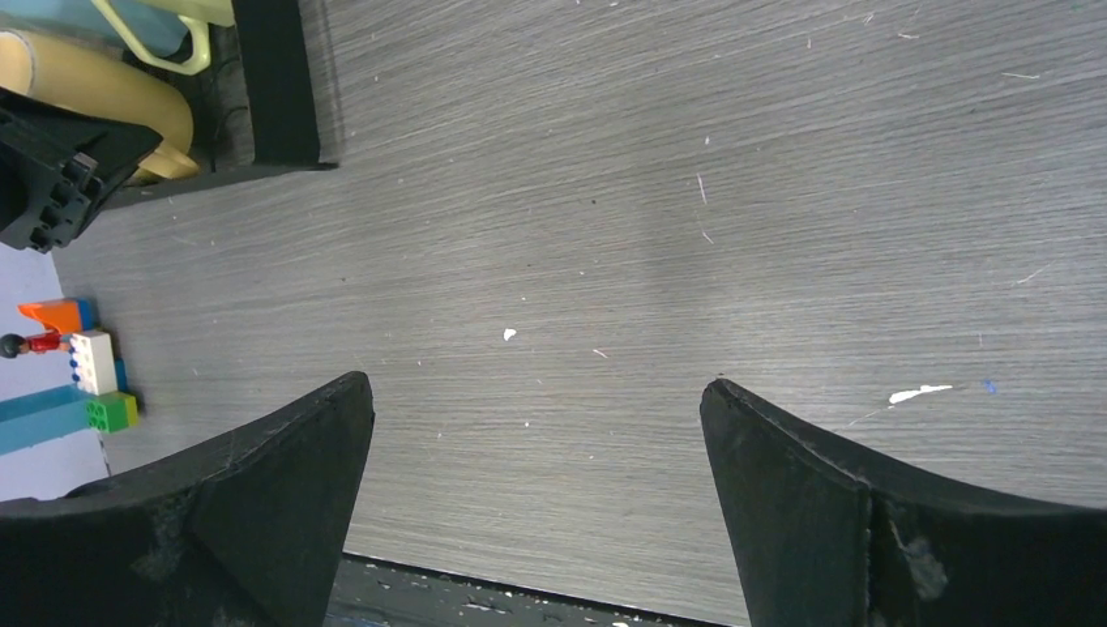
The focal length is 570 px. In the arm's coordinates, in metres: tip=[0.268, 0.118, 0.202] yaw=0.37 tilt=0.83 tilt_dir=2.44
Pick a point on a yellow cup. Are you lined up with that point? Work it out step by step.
Yellow cup: at (55, 72)
Spot straight below the gripper: (696, 301)
Offset right in the picture ≈ -0.385 m
Offset up in the picture ≈ 0.140 m
Picture right, in the arm's axes = (cos(yaw), sin(yaw)) = (cos(0.37), sin(0.37)) = (0.932, 0.362)
Picture up, in the arm's axes = (-sin(yaw), cos(yaw)) = (-0.362, 0.932)
Move = offset right * picture right + offset up * picture up = -0.385 * (0.932, 0.362) + 0.140 * (-0.362, 0.932) = (-0.410, -0.009) m
New position = tip + move = (0.268, 0.118) + (-0.410, -0.009) = (-0.142, 0.109) m
Length of the move = sqrt((-0.410)^2 + (-0.009)^2) = 0.410 m
Lined up (within 0.02 m)? 0.410 >= 0.02, so no
